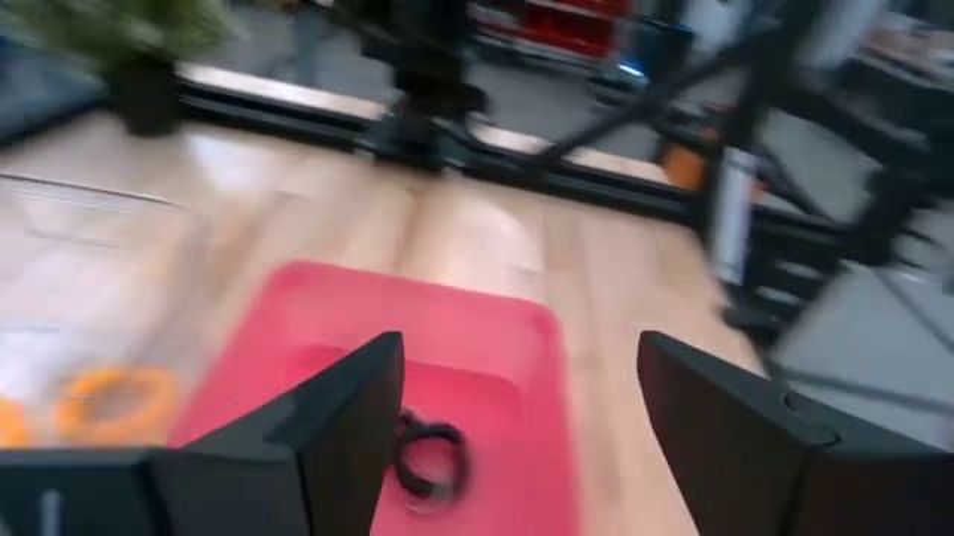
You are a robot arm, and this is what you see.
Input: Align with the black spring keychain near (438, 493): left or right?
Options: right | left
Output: left
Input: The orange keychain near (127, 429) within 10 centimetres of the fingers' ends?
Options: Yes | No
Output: No
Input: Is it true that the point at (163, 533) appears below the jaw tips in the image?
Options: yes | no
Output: yes
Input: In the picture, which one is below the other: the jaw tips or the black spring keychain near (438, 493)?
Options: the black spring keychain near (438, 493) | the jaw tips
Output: the black spring keychain near (438, 493)
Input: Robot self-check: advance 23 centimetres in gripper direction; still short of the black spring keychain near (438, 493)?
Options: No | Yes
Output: No
